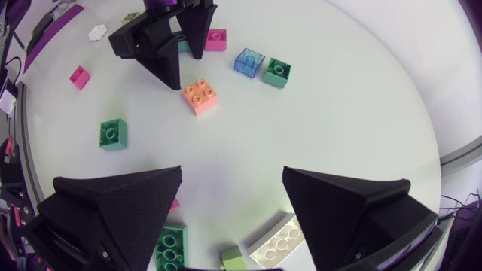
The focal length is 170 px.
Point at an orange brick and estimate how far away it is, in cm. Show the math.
Pixel: (199, 95)
Opposite edges: (192, 83), (208, 108)
Apparent span = sqrt((208 - 192)^2 + (108 - 83)^2) = 30 px
True span ≈ 3.5 cm
Depth = focal length * true span / apparent span = 170 * 3.5 / 30 = 19.8 cm
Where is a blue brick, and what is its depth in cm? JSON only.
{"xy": [248, 62], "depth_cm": 21.6}
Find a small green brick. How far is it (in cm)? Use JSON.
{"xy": [276, 74], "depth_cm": 21.5}
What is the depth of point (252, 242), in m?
0.15
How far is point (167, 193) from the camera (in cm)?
8.8
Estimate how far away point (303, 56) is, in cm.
26.2
